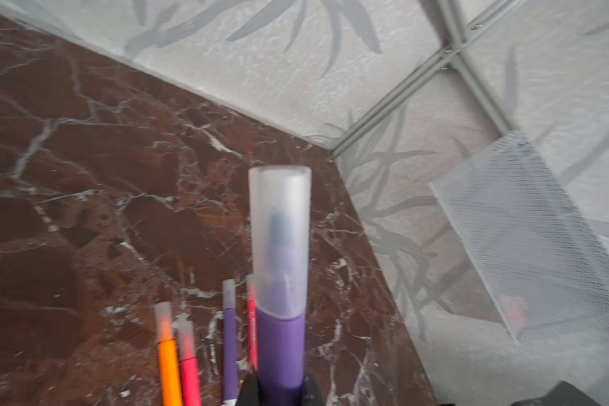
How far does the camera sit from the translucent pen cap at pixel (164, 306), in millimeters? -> Approximately 289 mm
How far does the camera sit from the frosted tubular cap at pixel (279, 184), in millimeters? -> Approximately 66 mm
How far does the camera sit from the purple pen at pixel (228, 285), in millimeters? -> Approximately 355 mm
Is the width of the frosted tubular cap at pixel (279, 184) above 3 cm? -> No
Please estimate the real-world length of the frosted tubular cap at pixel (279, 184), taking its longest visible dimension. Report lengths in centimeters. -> Approximately 4 cm
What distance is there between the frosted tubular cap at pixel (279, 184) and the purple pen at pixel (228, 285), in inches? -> Approximately 12 in
